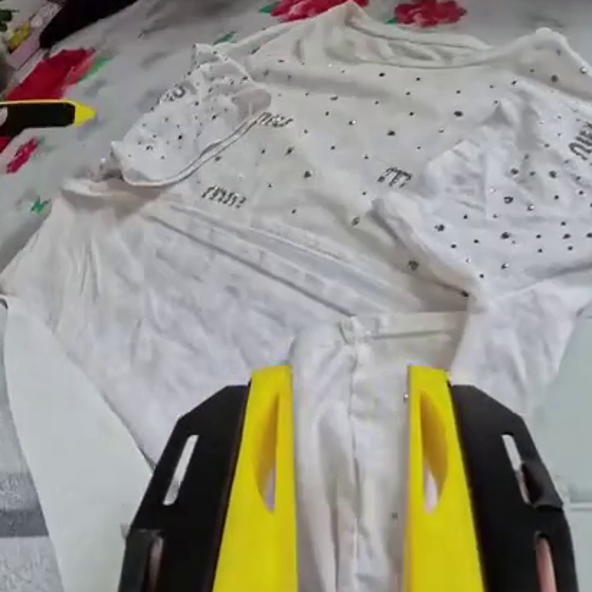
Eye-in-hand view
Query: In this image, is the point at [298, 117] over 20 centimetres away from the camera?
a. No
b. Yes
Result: b. Yes
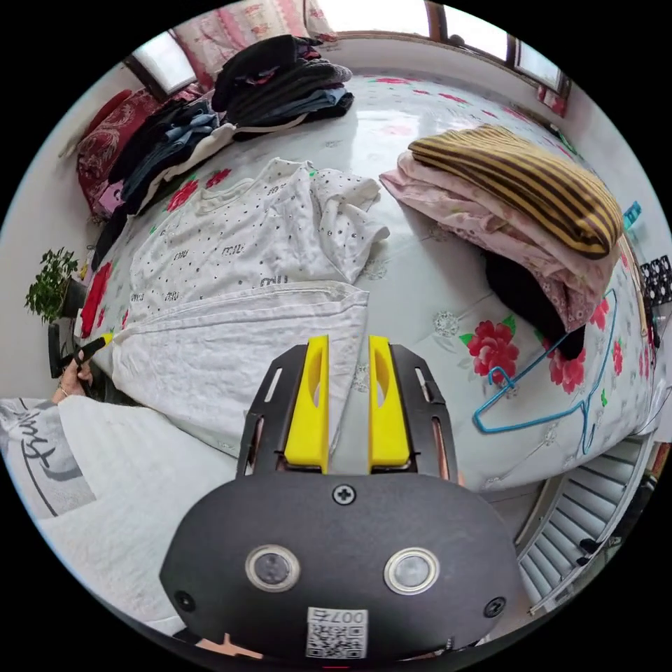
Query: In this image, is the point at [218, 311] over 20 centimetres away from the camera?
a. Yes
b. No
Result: a. Yes
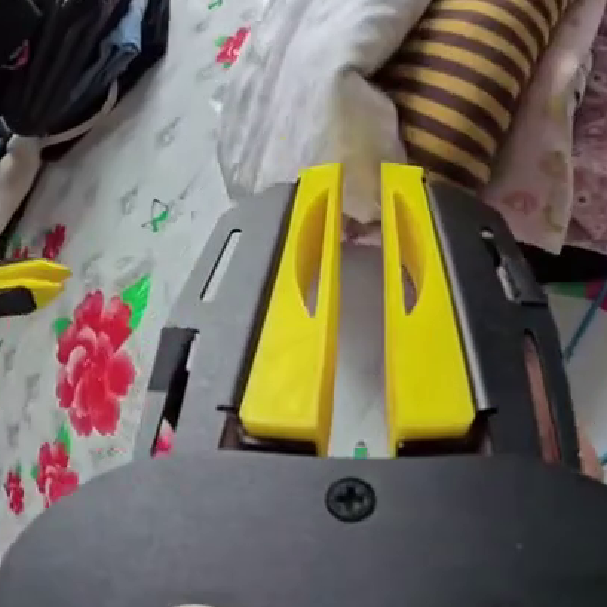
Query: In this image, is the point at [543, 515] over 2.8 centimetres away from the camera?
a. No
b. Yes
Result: b. Yes
